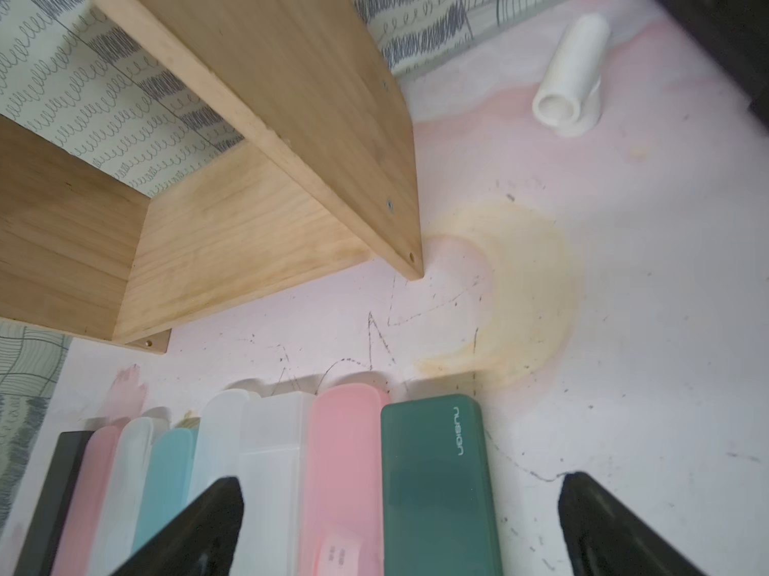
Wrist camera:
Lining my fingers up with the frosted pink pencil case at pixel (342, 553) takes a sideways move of 4.1cm to the left.
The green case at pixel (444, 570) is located 15.4cm from the end effector's fingertips.
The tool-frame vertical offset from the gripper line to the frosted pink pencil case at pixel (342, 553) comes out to 18.2cm down.
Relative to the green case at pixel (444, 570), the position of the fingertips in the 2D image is higher.
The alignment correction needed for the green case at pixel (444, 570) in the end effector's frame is 2.8cm to the right and 14.2cm down.
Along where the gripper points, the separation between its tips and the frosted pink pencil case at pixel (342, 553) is 8.4cm.
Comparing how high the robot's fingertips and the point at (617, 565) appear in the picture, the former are higher.
